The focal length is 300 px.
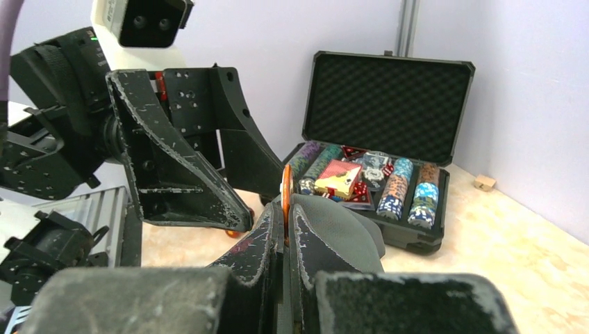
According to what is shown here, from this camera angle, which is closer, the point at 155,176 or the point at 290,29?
the point at 155,176

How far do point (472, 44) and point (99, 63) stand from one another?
2.181 feet

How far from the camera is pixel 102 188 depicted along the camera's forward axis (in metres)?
0.67

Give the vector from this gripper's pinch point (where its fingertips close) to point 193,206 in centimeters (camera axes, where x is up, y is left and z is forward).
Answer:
(-0.3, 6.0, 4.1)

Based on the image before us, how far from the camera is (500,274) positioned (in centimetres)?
46.0

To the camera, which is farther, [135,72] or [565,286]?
[565,286]

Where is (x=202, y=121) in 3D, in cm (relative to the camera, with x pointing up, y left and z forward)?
(3.7, 7.1, 23.0)

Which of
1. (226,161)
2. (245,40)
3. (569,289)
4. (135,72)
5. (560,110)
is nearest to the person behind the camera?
(135,72)

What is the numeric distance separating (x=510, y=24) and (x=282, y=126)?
1.646 ft

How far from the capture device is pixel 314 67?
69.2 centimetres

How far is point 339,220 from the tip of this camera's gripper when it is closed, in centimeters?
5.9

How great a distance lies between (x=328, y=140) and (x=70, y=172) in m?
0.54

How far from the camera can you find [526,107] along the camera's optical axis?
0.54 m

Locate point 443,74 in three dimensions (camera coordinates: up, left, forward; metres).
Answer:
(0.188, -0.297, 0.595)

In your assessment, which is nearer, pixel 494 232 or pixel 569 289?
pixel 569 289

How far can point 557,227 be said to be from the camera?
1.764 feet

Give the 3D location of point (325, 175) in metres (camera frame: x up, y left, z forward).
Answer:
(-0.011, -0.058, 0.573)

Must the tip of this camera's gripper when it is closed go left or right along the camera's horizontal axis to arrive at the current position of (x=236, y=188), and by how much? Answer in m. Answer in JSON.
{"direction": "left", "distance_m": 0.044}

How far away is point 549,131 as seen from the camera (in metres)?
0.52

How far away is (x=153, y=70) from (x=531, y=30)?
608 millimetres

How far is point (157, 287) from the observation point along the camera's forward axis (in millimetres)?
32

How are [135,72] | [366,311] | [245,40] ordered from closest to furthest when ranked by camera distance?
[366,311], [135,72], [245,40]

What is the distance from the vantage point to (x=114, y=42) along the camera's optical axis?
189 mm

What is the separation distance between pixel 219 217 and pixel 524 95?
2.004 ft

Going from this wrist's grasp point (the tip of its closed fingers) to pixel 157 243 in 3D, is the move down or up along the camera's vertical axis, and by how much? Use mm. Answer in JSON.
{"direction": "down", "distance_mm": 113}

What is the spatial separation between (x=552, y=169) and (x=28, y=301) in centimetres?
80.5

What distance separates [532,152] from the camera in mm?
552
